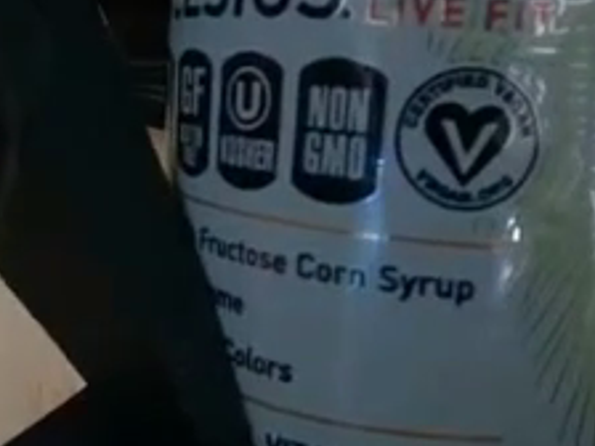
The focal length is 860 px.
### Camera distance of the spot at 213,311?
(A) 0.053m (B) 0.114m (C) 0.078m
C

### i need the depth for the spot at 115,211
(A) 0.136m (B) 0.078m
B

### Find the depth of the spot at 253,431.
(A) 0.142m (B) 0.041m (C) 0.076m (D) 0.267m
C

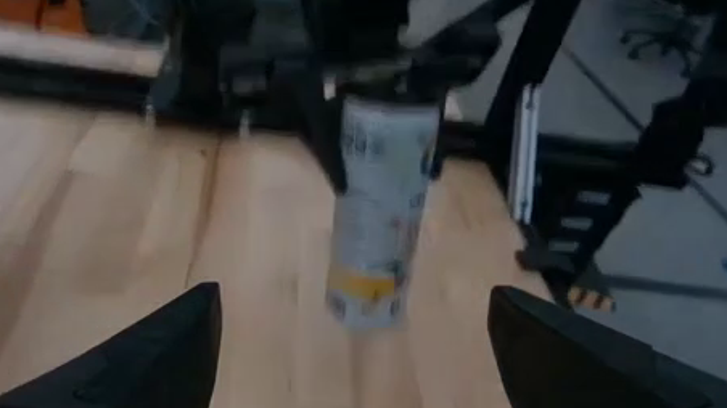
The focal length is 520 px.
### Camera distance of the spot at 650,251?
(A) 1.298m (B) 2.128m (C) 0.792m (D) 0.483m
B

### i need the depth for the spot at 129,272
(A) 1.005m (B) 1.571m (C) 0.643m (D) 0.411m
D

### Find the depth of the spot at 29,134.
(A) 0.825m (B) 0.524m (C) 0.333m (D) 0.212m
B

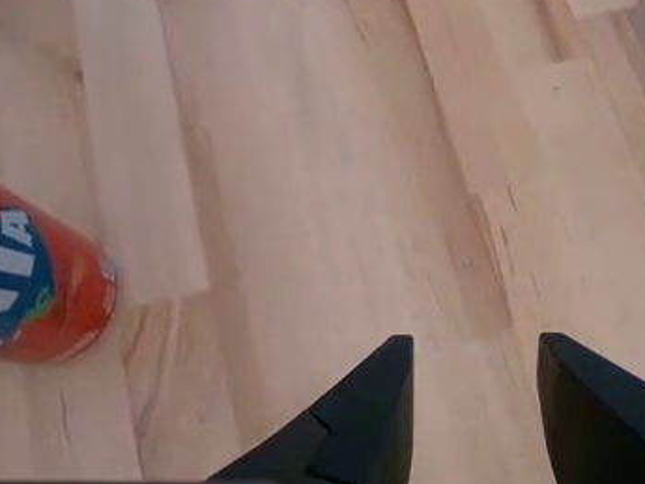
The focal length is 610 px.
### Camera distance of the spot at 387,303?
(A) 0.299m (B) 0.565m
A

### i need the depth for the spot at 593,408
(A) 0.146m (B) 0.037m (C) 0.074m (D) 0.019m
C

### Find the depth of the spot at 144,32.
(A) 0.363m (B) 0.734m
A

